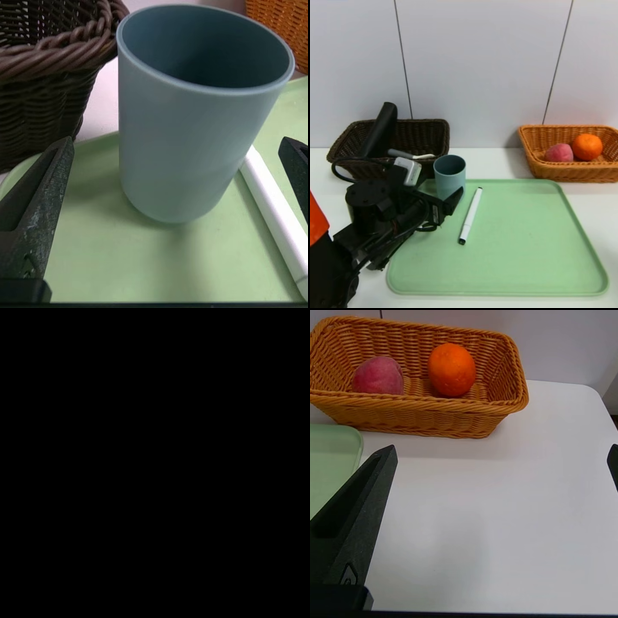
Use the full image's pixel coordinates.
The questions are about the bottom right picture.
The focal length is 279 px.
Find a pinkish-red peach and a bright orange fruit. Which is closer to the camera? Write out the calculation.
Pinkish-red peach: at (378, 375), depth ≈ 35.3 cm
Bright orange fruit: at (451, 369), depth ≈ 39.5 cm
Comparison: 35.3 < 39.5
Closer to the camera: pinkish-red peach
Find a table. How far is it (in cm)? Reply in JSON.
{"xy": [484, 515], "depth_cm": 33.8}
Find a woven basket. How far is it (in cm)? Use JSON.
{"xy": [406, 412], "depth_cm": 34.5}
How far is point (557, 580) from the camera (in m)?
0.296
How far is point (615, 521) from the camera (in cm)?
35.6
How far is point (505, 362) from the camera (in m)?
0.431
